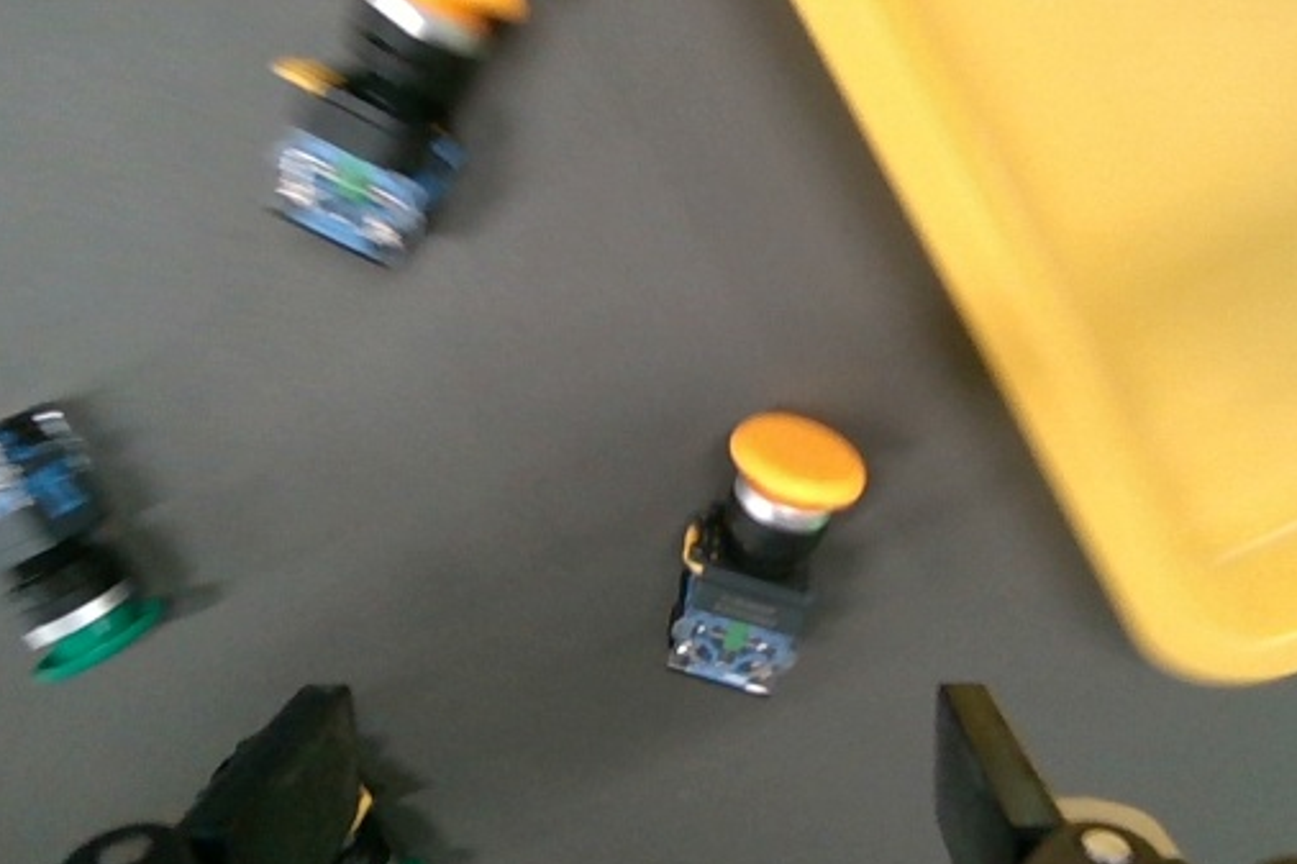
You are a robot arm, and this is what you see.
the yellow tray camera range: 24.8 centimeters
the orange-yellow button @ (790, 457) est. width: 3.8 centimeters
